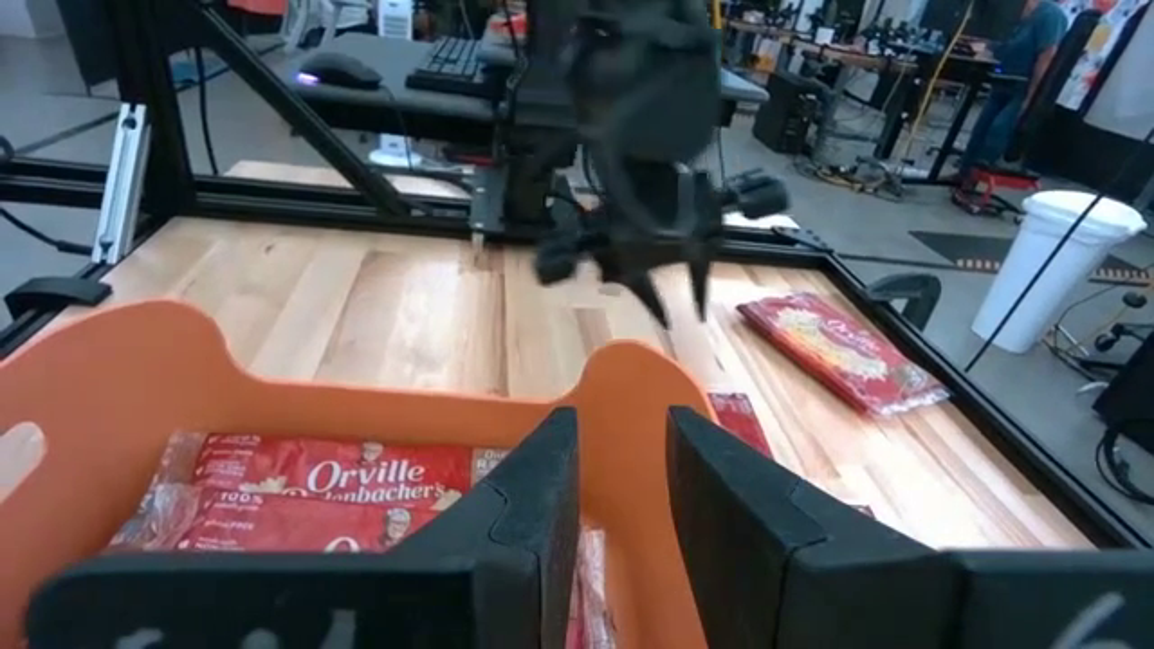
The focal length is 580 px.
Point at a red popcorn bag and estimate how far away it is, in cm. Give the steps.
Pixel: (851, 359)
Edges: (772, 298), (913, 407)
Apparent span = sqrt((913 - 772)**2 + (407 - 298)**2) = 178 px
Physical span ~ 16.8 cm
Depth = focal length * physical span / apparent span = 580 * 16.8 / 178 = 54.7 cm
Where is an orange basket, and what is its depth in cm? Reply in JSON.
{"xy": [130, 377], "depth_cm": 26.4}
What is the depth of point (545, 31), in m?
0.526
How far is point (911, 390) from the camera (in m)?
0.495
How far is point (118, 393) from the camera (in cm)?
26.1
